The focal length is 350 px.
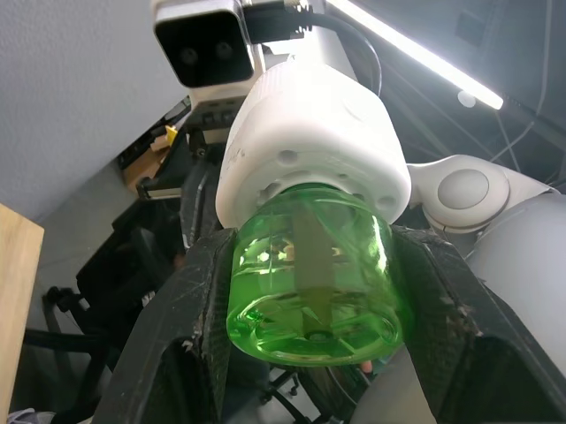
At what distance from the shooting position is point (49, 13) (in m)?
0.51

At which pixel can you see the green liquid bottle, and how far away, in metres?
(311,269), 0.074 metres

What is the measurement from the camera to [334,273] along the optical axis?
7.3 centimetres

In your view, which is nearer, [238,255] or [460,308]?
[460,308]

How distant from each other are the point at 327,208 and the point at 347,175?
17mm

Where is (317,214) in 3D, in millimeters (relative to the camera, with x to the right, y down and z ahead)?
(9, 1, 83)

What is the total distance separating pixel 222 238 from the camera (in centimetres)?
8.8

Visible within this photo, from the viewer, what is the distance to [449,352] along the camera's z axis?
6.4 centimetres

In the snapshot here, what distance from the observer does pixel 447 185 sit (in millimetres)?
297

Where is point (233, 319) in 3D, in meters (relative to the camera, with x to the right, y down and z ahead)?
(-0.011, 0.025, 0.079)

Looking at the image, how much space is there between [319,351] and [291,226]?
31 mm

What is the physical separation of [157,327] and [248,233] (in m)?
0.03

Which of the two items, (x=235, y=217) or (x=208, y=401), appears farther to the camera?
(x=235, y=217)

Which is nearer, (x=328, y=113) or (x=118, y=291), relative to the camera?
(x=328, y=113)

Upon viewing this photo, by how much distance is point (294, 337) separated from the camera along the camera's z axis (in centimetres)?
8.3

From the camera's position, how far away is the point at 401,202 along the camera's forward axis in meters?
0.10

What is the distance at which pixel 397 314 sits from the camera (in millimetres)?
74

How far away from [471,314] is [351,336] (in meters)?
0.03
